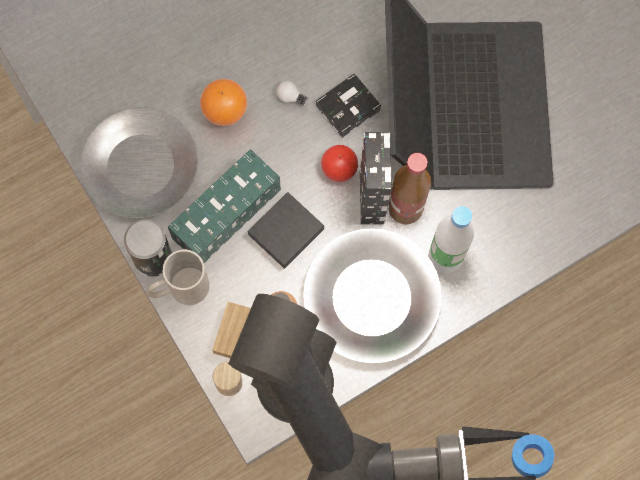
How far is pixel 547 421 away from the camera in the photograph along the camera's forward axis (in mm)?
2705

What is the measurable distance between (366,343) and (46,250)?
3.381ft

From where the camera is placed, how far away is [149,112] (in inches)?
84.41

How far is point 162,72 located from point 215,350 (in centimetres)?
51.3

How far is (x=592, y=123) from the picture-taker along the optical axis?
217.0 cm

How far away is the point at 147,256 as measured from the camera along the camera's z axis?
6.466 ft

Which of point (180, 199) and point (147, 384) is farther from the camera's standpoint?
point (147, 384)

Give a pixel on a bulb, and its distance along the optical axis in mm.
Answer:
(290, 93), 2144 mm

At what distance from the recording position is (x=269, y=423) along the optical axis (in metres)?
2.021

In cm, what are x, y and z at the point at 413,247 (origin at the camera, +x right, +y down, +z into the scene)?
(15.6, 1.3, 208.2)

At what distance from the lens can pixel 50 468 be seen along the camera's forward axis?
2666 mm

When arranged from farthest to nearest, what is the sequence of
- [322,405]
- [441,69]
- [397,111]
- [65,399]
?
[65,399]
[441,69]
[397,111]
[322,405]

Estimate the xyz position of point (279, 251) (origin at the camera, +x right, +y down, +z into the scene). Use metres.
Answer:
(-0.068, 0.019, 2.075)

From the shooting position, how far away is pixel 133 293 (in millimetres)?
2774

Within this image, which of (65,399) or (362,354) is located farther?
(65,399)

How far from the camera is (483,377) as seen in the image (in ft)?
8.957

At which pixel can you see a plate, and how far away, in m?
[139,162], 2.137 m

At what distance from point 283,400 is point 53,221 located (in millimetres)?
1233

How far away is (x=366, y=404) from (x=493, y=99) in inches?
32.94
